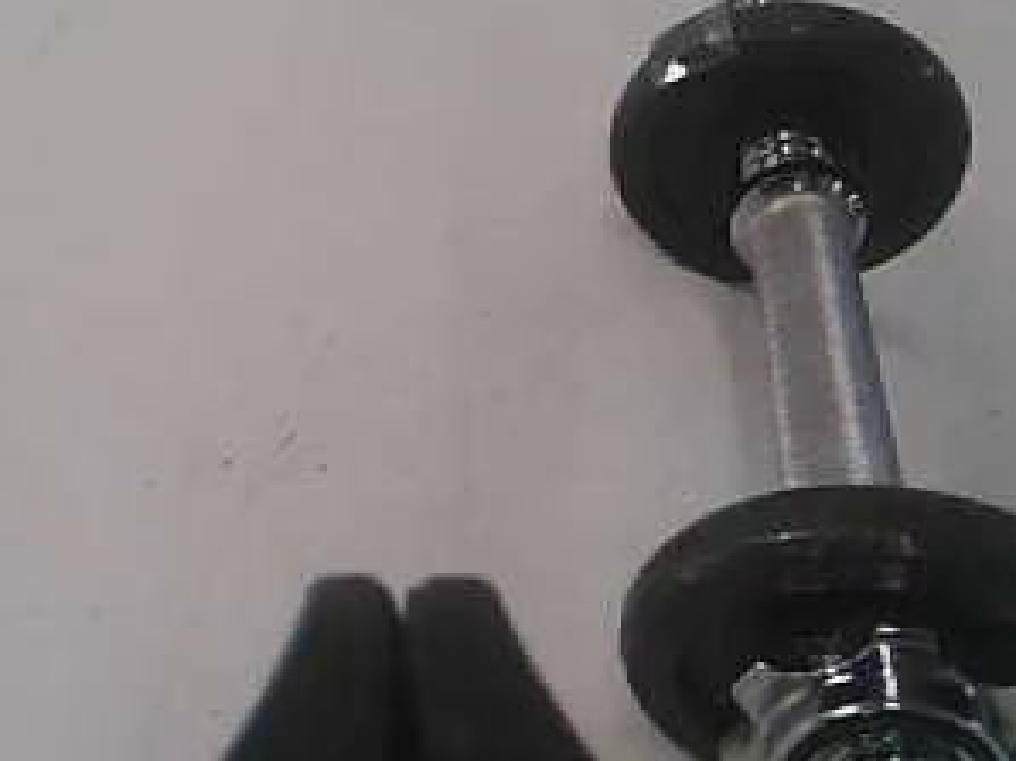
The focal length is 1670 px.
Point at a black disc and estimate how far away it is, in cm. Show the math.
Location: (734, 73)
Edges: (611, 149), (965, 132)
Apparent size = sqrt((965 - 611)^2 + (149 - 132)^2) = 354 px
Actual size: about 9.0 cm
Distance from the camera = focal length * actual size / apparent size = 1670 * 9.0 / 354 = 42.5 cm
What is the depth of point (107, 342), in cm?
34.4
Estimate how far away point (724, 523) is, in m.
0.293
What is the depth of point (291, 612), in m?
0.311
